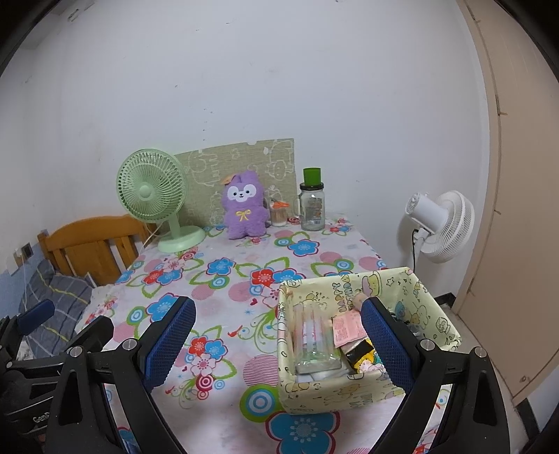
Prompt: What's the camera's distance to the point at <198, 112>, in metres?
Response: From where the picture was taken, the point at <198, 112> is about 0.61 m away.

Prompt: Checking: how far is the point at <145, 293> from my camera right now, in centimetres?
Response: The point at <145, 293> sits 43 cm from the camera.

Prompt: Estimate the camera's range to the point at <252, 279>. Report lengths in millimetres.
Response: The camera sees the point at <252, 279> at a depth of 461 mm.

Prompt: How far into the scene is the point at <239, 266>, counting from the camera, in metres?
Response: Seen from the camera, the point at <239, 266> lies at a depth of 0.52 m.

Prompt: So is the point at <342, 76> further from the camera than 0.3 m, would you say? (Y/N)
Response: Y

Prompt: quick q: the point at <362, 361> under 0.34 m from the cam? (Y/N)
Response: Y

